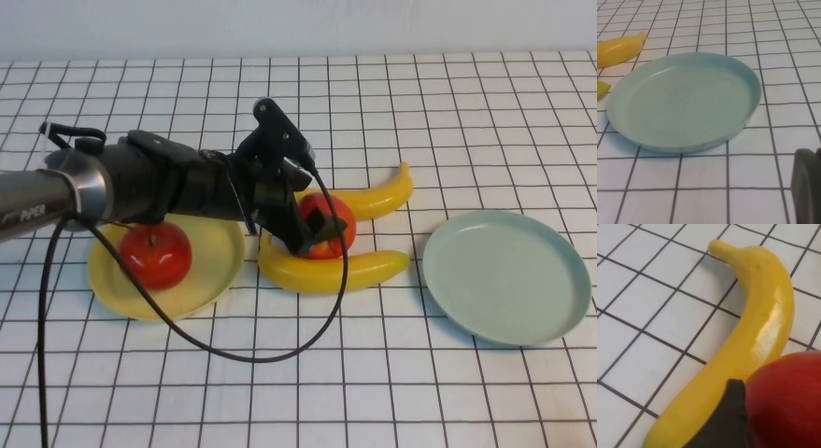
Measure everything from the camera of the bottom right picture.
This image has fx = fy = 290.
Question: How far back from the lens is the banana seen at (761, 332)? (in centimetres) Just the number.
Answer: 17.7

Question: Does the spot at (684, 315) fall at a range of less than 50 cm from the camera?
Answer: yep

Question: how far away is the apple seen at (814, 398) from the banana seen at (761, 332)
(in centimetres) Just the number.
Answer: 8.5

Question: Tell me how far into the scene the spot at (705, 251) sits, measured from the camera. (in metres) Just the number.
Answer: 0.264

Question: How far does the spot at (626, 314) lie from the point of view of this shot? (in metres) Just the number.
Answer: 0.236

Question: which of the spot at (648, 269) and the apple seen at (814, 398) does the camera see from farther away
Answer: spot at (648, 269)

